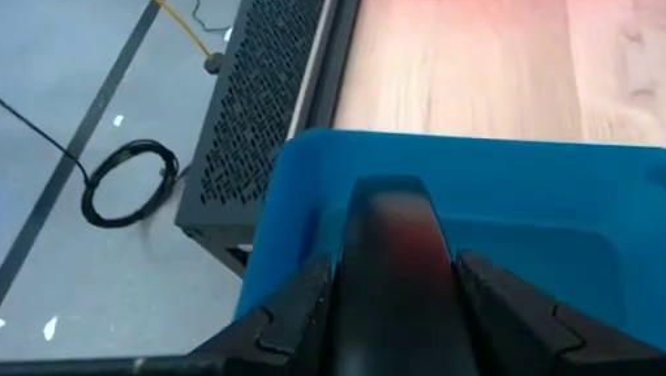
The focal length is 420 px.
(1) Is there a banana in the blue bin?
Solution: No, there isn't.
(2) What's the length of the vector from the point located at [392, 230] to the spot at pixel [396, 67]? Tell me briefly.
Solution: ~229 mm
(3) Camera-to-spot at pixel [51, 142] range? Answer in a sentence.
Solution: It's roughly 1501 mm from the lens.
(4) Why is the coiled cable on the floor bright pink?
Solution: The coiled cable on the floor is actually black, not pink.
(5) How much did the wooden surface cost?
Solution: The photo can't tell us that.
